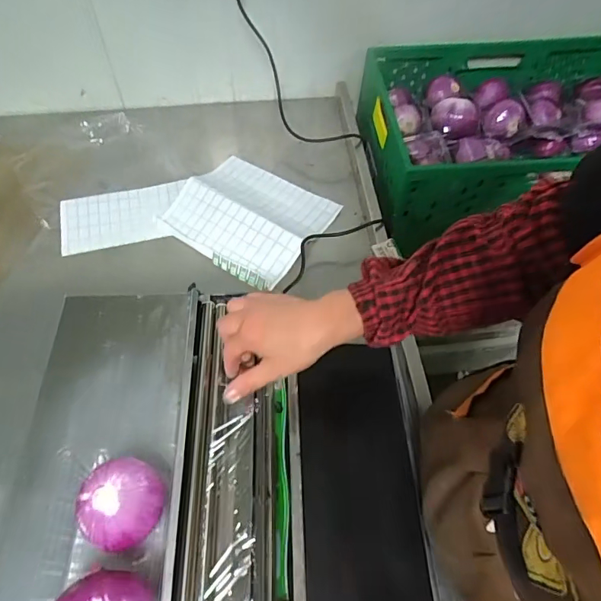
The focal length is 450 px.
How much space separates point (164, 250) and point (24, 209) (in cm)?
28.3

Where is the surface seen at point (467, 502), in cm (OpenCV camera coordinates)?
(13.8, 17.0, 39.8)

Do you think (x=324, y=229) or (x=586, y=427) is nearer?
(x=586, y=427)

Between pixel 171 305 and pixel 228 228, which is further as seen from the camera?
pixel 228 228

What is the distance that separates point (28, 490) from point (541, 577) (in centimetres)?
45.0

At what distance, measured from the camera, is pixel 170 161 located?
951mm

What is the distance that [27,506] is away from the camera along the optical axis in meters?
0.434

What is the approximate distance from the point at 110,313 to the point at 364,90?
815mm

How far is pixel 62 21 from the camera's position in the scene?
951 millimetres

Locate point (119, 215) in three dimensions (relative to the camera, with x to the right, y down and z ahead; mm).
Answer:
(-359, -167, 853)

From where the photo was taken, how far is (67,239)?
80.5 centimetres

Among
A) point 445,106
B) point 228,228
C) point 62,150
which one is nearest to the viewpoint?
point 228,228

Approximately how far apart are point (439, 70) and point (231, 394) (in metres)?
0.996

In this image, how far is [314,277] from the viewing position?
857mm

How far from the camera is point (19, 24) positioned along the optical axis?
947mm

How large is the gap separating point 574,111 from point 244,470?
1.137 m

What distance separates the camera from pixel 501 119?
1037mm

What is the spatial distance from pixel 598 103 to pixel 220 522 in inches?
46.59

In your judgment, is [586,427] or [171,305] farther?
[171,305]

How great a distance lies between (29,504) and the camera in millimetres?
435

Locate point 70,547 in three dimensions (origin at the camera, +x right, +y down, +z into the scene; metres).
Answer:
(-0.218, 0.231, 0.411)

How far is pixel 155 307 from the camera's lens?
55.5 cm

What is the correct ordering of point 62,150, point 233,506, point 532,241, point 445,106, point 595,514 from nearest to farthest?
point 595,514
point 532,241
point 233,506
point 62,150
point 445,106
